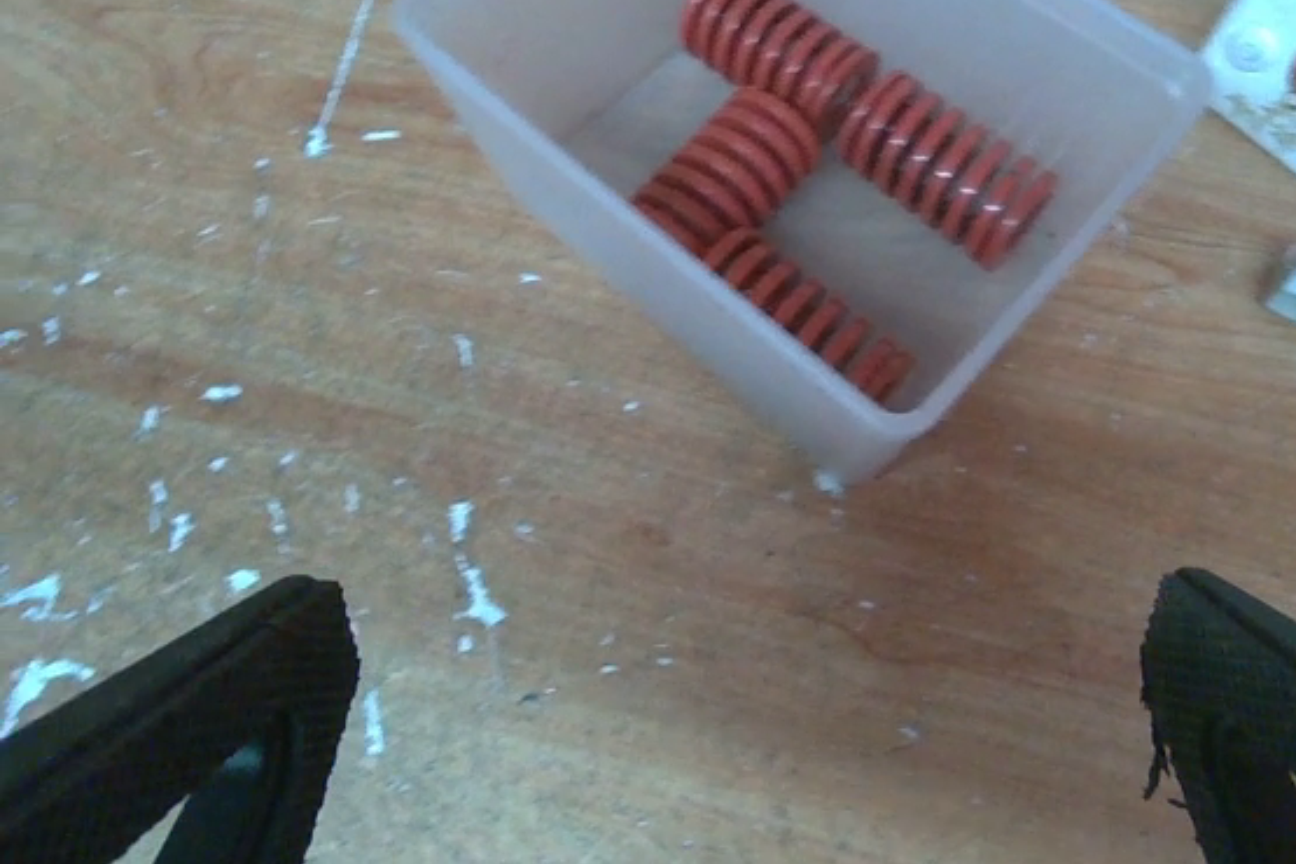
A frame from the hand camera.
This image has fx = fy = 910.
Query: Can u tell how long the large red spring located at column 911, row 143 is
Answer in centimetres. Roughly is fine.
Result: 5 cm
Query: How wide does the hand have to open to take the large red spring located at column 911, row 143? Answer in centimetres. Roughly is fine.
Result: 3 cm
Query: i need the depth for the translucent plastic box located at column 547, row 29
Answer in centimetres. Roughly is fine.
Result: 23 cm
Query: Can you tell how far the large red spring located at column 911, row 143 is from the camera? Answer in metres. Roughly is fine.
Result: 0.23 m
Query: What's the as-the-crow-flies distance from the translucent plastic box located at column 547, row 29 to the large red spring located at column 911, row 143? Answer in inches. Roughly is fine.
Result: 4 in
